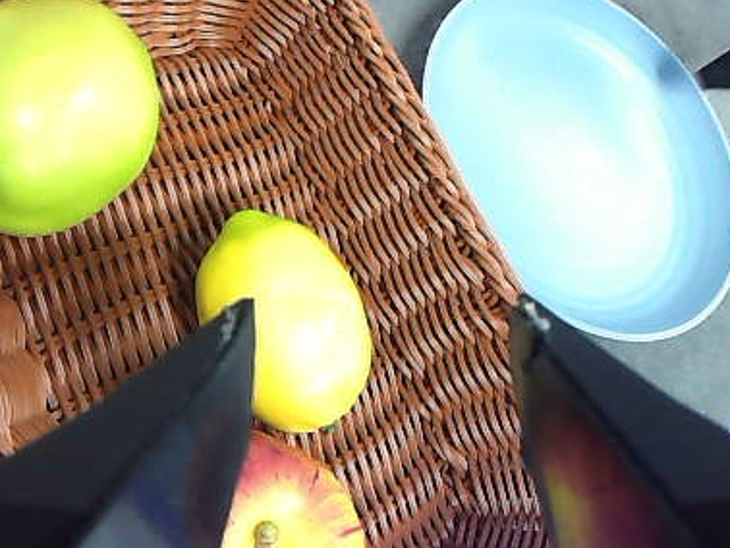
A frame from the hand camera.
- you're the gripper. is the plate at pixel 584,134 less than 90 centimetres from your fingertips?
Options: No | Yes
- Yes
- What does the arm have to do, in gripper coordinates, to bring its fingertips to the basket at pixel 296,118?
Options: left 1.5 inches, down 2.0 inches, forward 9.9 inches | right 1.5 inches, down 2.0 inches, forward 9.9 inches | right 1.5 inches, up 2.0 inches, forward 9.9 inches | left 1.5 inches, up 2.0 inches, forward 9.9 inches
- left 1.5 inches, down 2.0 inches, forward 9.9 inches
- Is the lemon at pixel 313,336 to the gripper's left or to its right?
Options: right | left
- left
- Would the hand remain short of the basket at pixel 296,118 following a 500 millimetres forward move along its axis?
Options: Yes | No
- No
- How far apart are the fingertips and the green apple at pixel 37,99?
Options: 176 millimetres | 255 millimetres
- 176 millimetres
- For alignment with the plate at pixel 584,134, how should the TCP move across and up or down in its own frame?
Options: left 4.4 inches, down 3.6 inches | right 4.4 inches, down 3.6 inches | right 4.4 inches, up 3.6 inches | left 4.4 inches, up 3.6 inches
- right 4.4 inches, down 3.6 inches
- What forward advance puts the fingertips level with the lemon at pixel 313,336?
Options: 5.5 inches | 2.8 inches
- 5.5 inches
